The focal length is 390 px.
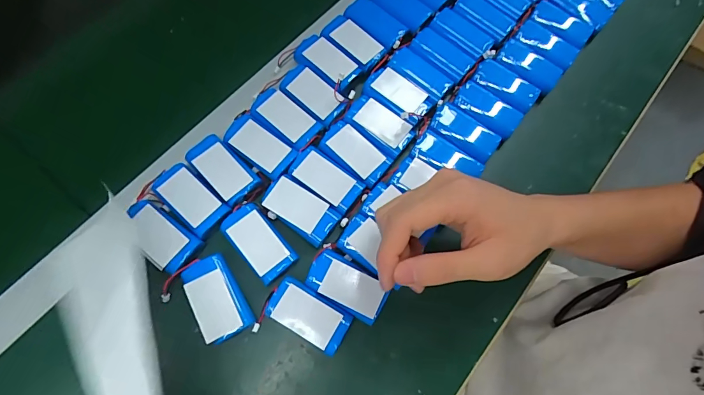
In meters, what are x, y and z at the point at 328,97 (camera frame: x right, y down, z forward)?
(-0.022, -0.096, 0.374)

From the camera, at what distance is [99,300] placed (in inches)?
12.36

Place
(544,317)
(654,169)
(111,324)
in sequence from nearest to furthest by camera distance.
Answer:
(111,324) → (544,317) → (654,169)

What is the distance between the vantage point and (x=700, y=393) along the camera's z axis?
0.21m

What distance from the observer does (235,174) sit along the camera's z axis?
13.75 inches

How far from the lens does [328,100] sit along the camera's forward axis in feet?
1.23

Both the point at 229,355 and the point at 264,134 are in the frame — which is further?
the point at 264,134

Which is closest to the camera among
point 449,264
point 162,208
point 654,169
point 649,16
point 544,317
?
point 449,264

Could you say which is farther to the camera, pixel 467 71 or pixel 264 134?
pixel 467 71

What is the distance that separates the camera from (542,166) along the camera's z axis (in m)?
0.39

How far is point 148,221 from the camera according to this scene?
32.6cm

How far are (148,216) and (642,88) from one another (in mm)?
525

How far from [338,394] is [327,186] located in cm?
17.2

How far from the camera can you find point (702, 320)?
23.6 centimetres

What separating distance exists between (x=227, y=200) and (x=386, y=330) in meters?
0.18

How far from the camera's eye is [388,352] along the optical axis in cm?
32.5

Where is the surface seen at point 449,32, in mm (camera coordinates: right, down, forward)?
(103, -174, 412)

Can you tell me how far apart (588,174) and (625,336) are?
174mm

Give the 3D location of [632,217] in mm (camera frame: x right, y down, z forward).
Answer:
(226, 16, 316)

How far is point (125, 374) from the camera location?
295mm

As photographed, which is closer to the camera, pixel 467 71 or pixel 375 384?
pixel 375 384

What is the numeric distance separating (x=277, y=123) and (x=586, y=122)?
0.32 m
